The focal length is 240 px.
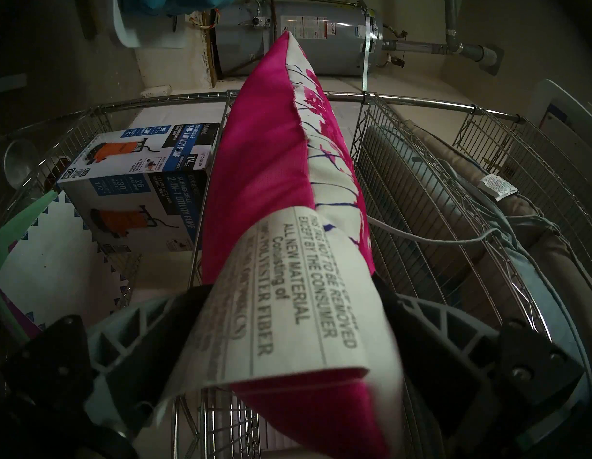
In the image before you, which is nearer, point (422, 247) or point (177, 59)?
point (422, 247)

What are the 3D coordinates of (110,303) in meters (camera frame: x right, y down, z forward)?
(-0.435, 0.175, 0.488)

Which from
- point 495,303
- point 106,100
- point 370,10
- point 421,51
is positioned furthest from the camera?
point 421,51

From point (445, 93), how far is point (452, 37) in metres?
0.64

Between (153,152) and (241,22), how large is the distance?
5.835 ft

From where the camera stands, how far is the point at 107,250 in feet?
1.76

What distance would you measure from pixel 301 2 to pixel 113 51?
1.49 metres

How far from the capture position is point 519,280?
0.24 m

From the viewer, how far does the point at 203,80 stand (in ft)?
5.70

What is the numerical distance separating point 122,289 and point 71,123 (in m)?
0.43

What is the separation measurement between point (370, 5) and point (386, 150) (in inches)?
96.54

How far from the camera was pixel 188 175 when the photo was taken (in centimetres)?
41.4

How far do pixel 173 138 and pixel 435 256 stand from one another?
586 millimetres

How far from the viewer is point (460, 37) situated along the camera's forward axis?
2.03 m

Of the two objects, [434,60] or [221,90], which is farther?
[434,60]

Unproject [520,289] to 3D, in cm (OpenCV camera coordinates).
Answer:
(27.7, 7.5, 24.3)

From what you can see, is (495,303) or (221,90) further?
(221,90)

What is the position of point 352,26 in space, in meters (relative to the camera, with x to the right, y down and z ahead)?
(0.472, -1.675, 1.702)

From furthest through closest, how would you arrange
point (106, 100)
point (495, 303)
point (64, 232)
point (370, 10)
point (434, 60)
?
point (434, 60)
point (370, 10)
point (106, 100)
point (64, 232)
point (495, 303)

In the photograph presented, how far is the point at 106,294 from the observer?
479 mm

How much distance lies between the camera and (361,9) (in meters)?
1.70

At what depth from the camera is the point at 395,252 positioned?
0.55 metres

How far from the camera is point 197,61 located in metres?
1.62
